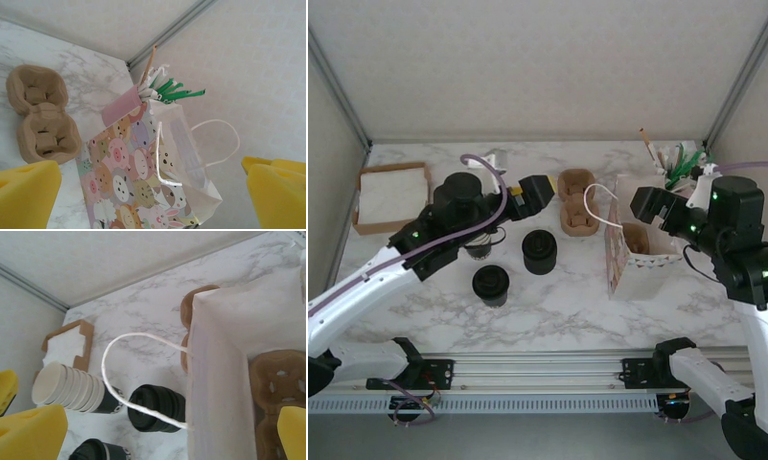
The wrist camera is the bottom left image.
wrist image vertical delta from the gripper axis to the coffee @ (98, 454) ... down by 31 centimeters
the carrier @ (285, 386) left or right of hand ... right
gripper lateral delta to the coffee @ (98, 454) ... left by 14 centimeters
jaw tips to the carrier @ (285, 386) forward along the gripper's pointing direction ... 25 centimeters
